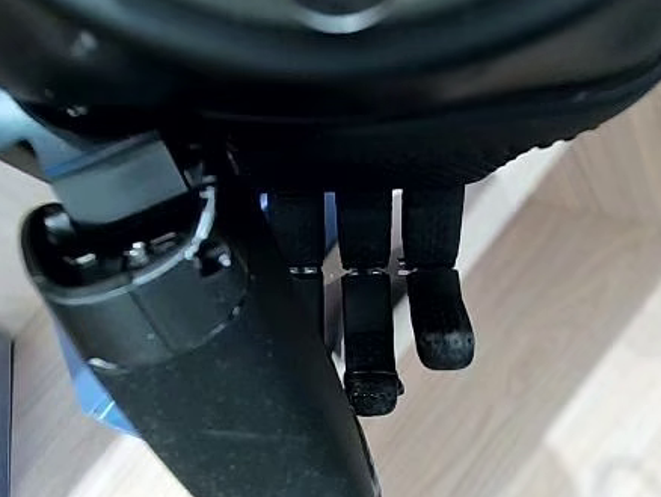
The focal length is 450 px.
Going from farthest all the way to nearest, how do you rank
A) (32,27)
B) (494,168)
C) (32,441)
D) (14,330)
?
(14,330) > (32,441) > (494,168) > (32,27)

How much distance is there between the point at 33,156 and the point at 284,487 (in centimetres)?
6.1

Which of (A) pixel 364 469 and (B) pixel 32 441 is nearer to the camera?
(A) pixel 364 469

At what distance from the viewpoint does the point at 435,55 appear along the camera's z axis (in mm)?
50

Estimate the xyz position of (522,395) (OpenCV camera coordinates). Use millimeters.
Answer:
(179, 137, 416)

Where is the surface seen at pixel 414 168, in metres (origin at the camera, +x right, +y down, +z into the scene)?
(0.014, -0.013, 0.077)

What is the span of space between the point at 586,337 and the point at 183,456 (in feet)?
1.456

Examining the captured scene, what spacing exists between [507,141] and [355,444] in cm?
5.7

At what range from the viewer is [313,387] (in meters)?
0.070

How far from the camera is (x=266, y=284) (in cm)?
6.1

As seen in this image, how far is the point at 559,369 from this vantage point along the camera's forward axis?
41.7cm

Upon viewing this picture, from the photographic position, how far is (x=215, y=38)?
4.7 centimetres

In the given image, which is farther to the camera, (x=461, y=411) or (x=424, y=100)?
(x=461, y=411)

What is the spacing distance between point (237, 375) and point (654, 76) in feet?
0.217

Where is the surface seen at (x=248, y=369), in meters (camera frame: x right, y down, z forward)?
(-0.011, 0.017, 0.061)

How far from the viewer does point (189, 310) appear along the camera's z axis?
54mm

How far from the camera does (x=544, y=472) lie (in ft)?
1.242

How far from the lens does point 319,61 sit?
0.049 metres

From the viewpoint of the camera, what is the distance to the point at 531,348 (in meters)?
0.434

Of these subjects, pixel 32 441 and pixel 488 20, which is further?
pixel 32 441

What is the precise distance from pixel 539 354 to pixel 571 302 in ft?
0.197

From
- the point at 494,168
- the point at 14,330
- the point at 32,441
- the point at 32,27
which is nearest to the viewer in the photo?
the point at 32,27

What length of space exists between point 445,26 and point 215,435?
60mm
